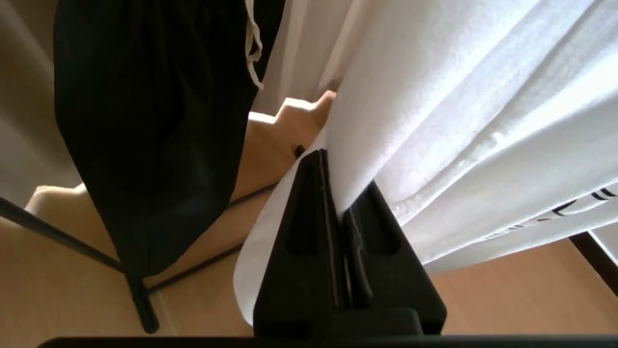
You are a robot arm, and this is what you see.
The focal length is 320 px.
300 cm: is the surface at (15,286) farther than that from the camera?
no

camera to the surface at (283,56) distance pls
112.6 cm

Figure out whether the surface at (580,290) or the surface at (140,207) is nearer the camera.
the surface at (140,207)

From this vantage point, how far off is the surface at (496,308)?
122.7 cm

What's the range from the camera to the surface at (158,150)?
28.7 cm

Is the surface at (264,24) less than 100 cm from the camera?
yes

